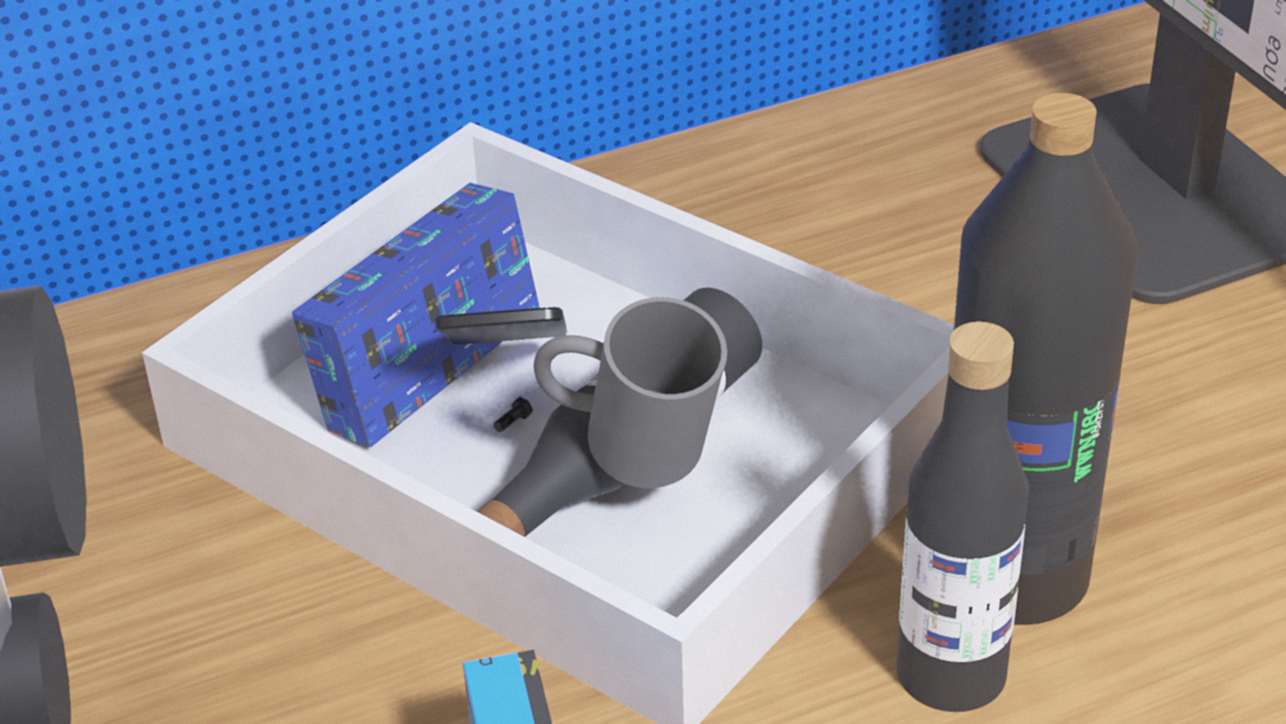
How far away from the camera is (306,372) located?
138.3 centimetres

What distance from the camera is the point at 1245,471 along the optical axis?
4.234 ft

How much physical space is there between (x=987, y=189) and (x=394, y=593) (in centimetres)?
54.2

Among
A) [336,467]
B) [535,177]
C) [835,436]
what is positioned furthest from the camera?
[535,177]

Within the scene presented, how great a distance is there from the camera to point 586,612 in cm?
113.8

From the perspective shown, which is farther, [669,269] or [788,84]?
[788,84]

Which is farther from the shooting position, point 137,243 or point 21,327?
point 137,243

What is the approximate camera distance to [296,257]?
1.36 m

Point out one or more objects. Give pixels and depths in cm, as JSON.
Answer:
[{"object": "bottle", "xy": [1063, 333], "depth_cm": 106.7}]

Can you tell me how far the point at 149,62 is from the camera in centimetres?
149.2

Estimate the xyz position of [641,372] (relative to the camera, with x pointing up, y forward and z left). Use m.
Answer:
(-0.006, 1.246, 0.001)

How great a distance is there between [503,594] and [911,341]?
11.82 inches

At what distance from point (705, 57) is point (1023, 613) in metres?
0.65

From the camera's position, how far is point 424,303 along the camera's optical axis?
132.3 cm

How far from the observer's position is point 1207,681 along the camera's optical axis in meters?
1.17

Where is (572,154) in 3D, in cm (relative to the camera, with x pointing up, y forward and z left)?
(16.2, 169.3, 5.5)

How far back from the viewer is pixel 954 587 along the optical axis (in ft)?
3.59

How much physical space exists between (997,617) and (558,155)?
691 millimetres
